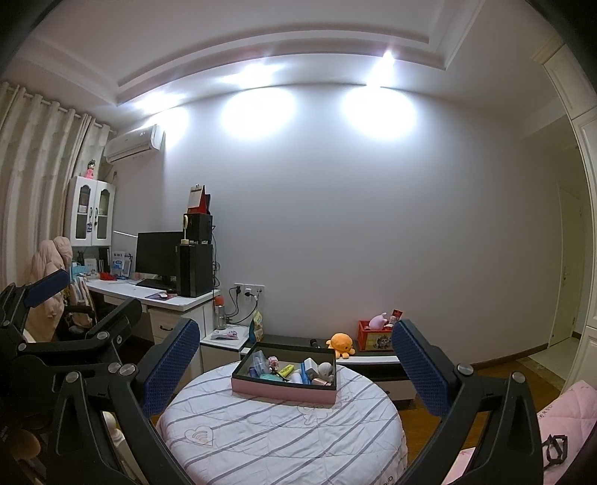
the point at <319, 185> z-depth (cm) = 165
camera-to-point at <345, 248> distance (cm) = 164
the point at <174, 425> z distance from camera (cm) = 35
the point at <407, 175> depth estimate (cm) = 157
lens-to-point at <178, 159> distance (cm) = 182
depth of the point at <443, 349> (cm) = 155
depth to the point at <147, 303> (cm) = 127
